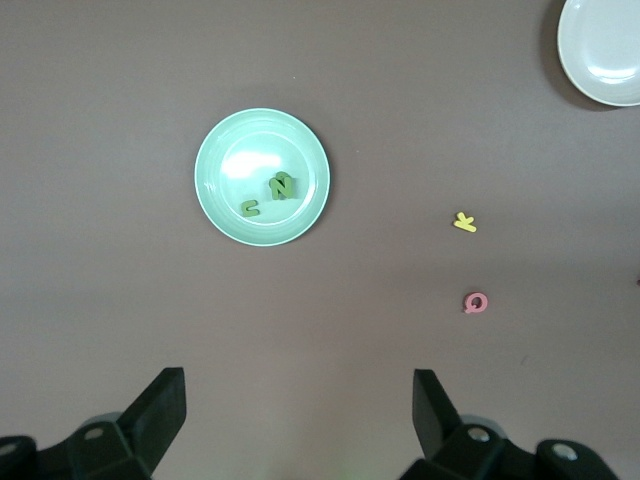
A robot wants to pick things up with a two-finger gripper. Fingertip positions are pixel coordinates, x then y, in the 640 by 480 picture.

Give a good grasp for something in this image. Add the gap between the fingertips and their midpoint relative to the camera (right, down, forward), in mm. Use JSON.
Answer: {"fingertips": [[280, 206], [285, 167]], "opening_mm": 59, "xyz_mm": [-60, -85, 584]}

